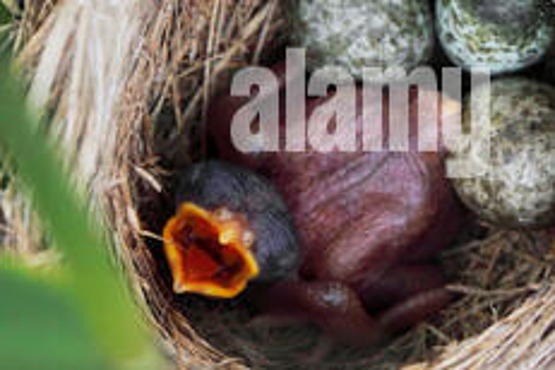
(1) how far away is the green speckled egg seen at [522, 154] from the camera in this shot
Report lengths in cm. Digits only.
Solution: 17.3
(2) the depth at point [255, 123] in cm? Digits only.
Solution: 18.3
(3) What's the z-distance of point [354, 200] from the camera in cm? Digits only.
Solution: 18.4
